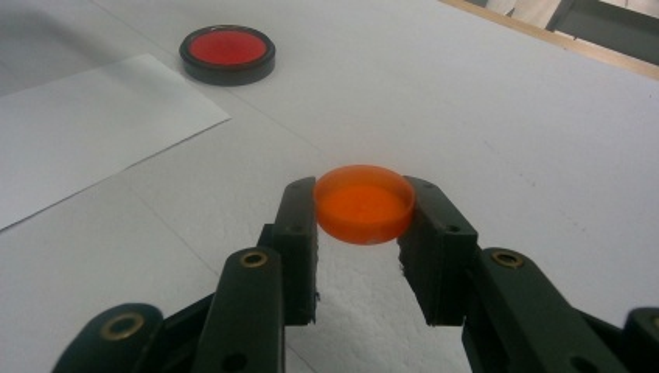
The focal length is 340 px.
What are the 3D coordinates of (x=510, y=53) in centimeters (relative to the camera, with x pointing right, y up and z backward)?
(17.2, 12.5, -31.8)

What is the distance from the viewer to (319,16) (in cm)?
33.1

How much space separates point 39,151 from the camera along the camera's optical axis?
180 millimetres

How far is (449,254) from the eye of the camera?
0.070 meters

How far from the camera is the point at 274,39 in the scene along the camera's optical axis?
290mm

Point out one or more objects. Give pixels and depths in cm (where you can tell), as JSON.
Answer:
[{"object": "flat round orange cap", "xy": [361, 204]}, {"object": "disc", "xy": [227, 53], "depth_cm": 24.3}]

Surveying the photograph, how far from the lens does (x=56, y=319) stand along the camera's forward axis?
127 mm

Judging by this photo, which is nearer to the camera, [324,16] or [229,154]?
[229,154]

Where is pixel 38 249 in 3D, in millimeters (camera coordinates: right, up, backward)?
(-125, -27, -144)

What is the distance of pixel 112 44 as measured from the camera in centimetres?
25.8

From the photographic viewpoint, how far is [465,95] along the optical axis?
26.0 centimetres

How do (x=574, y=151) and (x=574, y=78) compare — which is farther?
(x=574, y=78)

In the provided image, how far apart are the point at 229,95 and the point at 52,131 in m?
0.102

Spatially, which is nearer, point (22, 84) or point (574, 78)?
point (22, 84)

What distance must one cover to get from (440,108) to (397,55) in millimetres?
76

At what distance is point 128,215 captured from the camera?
16.0 centimetres

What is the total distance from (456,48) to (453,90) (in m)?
0.076

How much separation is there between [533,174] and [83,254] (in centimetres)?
24.4
